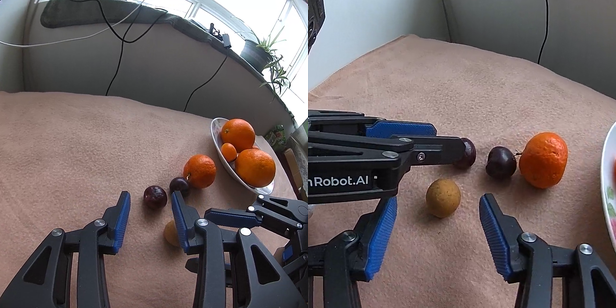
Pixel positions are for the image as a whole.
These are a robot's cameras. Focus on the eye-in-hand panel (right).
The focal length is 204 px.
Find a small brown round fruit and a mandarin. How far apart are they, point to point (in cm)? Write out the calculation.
Small brown round fruit: at (443, 198), depth ≈ 13.4 cm
Mandarin: at (543, 159), depth ≈ 12.1 cm
Difference in the image plane ≈ 7.1 cm
Depth difference = 13.4 - 12.1 = 1.3 cm
Distance = √(difference in the image plane² + depth difference²) = √(7.1² + 1.3²) = 7.2 cm
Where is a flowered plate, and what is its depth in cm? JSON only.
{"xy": [610, 168], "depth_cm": 10.7}
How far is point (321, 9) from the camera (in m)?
0.092
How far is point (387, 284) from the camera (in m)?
0.115
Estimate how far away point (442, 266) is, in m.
0.120
